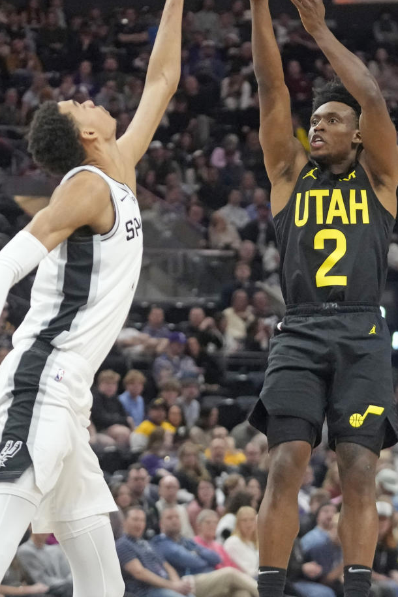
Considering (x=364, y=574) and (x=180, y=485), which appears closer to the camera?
(x=364, y=574)

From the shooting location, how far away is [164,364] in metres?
13.5

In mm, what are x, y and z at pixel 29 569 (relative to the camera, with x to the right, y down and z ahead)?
(-1221, 1952, 9999)

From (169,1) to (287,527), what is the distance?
2.28 metres

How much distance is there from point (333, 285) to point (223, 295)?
955 cm

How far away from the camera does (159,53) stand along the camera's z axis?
5.87 metres

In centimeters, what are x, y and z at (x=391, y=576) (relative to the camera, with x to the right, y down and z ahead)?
(162, 233, 1170)

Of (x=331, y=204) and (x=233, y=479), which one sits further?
(x=233, y=479)

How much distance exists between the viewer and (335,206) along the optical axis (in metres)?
5.53

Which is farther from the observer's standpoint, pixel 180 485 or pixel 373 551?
pixel 180 485

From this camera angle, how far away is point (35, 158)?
5.26 meters

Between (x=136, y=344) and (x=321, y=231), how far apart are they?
8.37 meters

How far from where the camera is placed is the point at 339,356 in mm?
5409

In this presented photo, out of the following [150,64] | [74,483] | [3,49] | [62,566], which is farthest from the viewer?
[3,49]

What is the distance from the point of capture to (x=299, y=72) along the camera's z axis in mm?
19838

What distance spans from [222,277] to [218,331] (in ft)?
3.02

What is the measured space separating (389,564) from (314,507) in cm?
96

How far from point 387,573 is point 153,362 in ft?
10.6

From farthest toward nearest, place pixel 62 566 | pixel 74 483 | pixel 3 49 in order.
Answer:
pixel 3 49 > pixel 62 566 > pixel 74 483

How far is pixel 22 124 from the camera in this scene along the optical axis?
1622 centimetres

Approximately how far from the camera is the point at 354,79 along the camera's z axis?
5.41 m

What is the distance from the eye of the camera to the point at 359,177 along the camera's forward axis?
5.63 meters

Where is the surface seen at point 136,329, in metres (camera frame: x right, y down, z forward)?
(-0.64, 0.32, 14.12)
